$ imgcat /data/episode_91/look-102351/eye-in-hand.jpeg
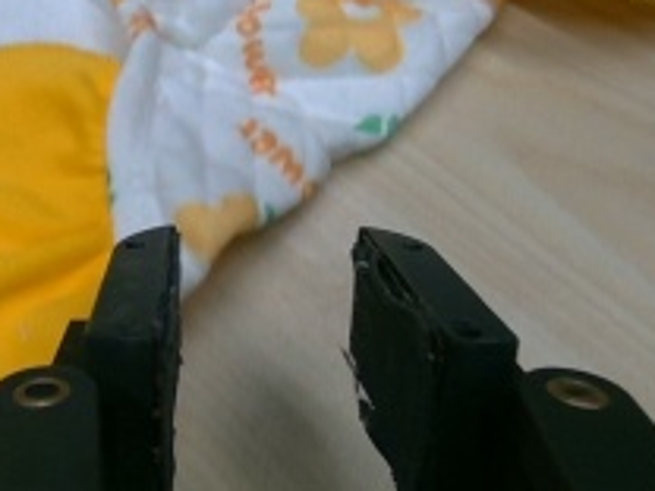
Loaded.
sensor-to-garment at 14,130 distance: 0.133 m
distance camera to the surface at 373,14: 0.160 m
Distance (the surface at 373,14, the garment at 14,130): 0.084 m
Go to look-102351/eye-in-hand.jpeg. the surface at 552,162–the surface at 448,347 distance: 0.102 m
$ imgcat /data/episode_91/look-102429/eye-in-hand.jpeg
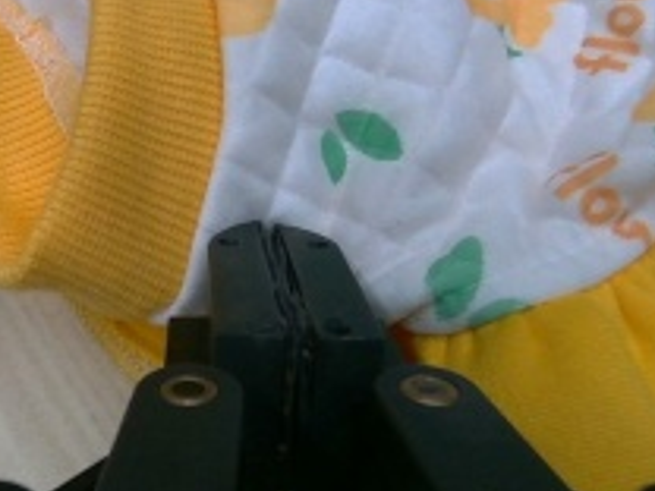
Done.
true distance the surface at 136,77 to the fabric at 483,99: 0.047 m
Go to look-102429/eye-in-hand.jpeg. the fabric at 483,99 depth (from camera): 0.098 m
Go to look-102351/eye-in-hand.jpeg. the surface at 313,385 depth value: 0.131 m
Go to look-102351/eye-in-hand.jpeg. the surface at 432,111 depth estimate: 0.165 m
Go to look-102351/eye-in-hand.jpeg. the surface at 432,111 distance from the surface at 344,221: 0.037 m
